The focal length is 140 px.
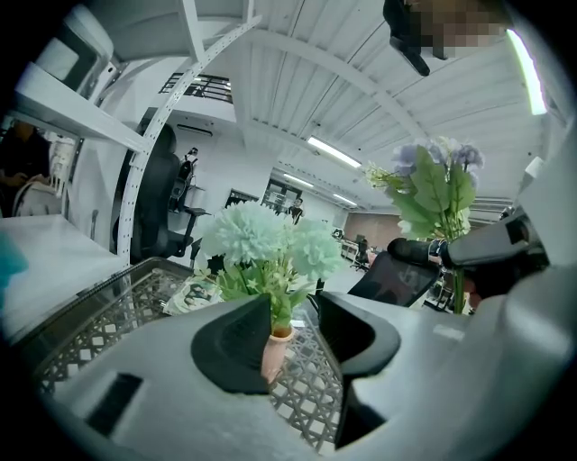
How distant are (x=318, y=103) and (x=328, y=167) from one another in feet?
6.756

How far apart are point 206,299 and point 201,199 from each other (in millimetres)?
3634

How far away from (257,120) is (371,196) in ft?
14.048

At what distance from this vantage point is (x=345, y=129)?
2.134 meters

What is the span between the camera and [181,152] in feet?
9.292

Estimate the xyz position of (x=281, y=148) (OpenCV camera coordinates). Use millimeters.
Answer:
(-294, -2271, 3528)

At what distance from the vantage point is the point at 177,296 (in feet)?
0.823

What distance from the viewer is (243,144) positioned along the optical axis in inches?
138.01

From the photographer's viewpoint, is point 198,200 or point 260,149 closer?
point 198,200

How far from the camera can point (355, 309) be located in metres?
0.063

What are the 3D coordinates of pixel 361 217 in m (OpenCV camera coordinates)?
(2.831, -0.425, 5.152)

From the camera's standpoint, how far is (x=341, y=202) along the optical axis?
16.056ft

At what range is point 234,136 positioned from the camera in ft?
10.732

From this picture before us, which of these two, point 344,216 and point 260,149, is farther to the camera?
point 344,216

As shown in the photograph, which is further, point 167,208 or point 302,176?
point 302,176

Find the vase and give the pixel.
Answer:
(276, 354)

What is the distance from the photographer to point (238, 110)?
2.032 m

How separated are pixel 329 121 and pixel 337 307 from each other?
2920 mm
